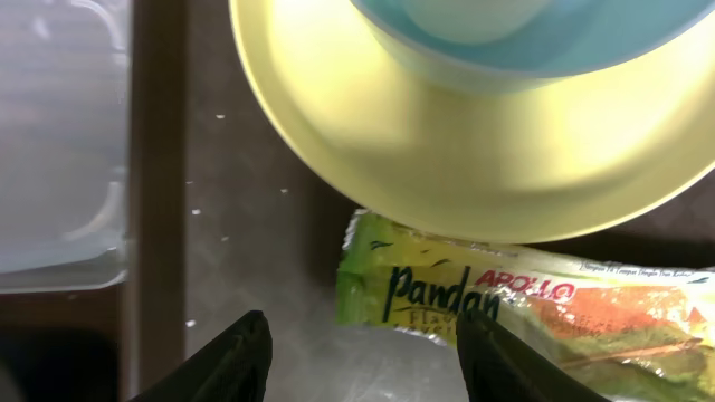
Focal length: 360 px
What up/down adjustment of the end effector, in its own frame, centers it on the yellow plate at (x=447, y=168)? Up 2.4 cm
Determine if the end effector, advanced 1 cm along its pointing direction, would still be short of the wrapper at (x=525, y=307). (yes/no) Yes
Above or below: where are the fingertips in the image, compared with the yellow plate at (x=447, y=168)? Below
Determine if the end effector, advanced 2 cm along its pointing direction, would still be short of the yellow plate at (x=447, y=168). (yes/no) Yes
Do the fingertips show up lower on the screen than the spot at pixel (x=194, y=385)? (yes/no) No
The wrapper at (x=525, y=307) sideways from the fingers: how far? Right 6.0 cm
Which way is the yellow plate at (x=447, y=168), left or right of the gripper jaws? Right
